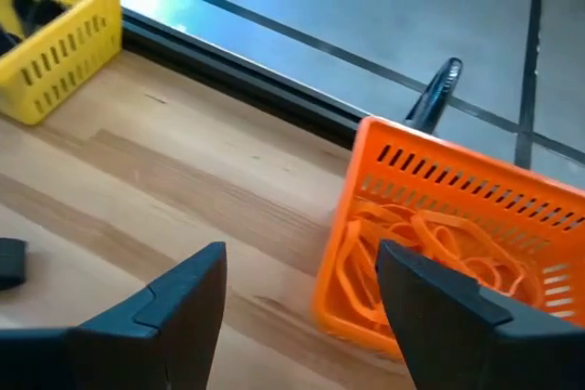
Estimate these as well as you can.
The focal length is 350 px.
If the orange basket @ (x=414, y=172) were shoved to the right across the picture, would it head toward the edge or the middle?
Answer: The edge
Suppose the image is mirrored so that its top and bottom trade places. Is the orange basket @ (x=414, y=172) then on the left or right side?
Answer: Right
